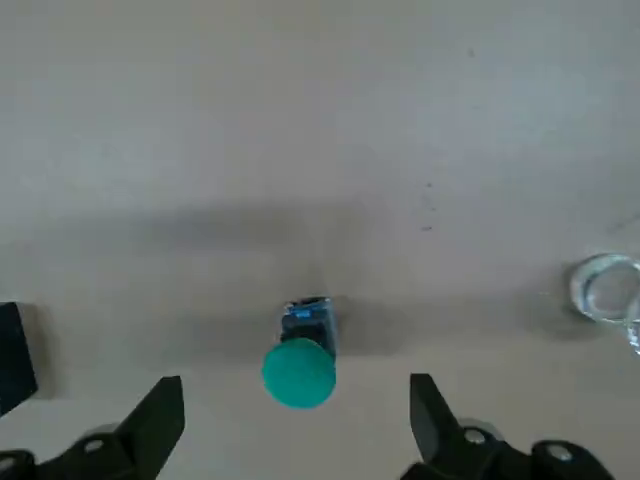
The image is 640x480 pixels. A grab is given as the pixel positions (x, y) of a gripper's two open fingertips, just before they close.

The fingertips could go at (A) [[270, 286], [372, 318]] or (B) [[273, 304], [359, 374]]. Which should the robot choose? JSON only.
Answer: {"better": "B", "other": "slips"}

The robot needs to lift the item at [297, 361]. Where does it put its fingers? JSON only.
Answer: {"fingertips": [[256, 335], [355, 366]]}

